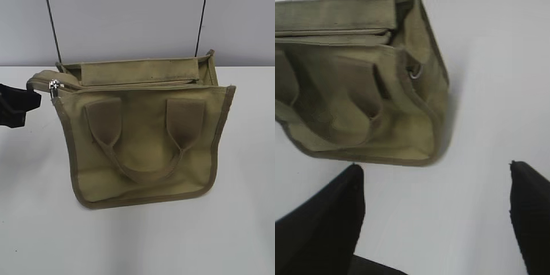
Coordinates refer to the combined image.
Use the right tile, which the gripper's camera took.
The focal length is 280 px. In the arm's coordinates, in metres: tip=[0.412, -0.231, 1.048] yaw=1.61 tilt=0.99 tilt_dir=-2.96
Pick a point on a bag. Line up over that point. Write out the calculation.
Bag: pixel (359, 86)
Where the gripper would land: (481, 259)
Offset right in the picture ≈ -0.109 m
Offset up in the picture ≈ 0.163 m
Picture right, in the arm's axes = (cos(yaw), sin(yaw)) = (cos(1.61), sin(1.61)) = (-0.039, 0.999)
Picture up, in the arm's axes = (-sin(yaw), cos(yaw)) = (-0.999, -0.039)
Move = offset right × picture right + offset up × picture up = -0.109 × (-0.039, 0.999) + 0.163 × (-0.999, -0.039) = (-0.159, -0.115) m
Target = tip + move = (0.412, -0.231) + (-0.159, -0.115) = (0.253, -0.346) m
Distance to move = √((-0.159)² + (-0.115)²) = 0.196 m
Lined up before the move (within 0.02 m)? 0.196 ≥ 0.02, so no
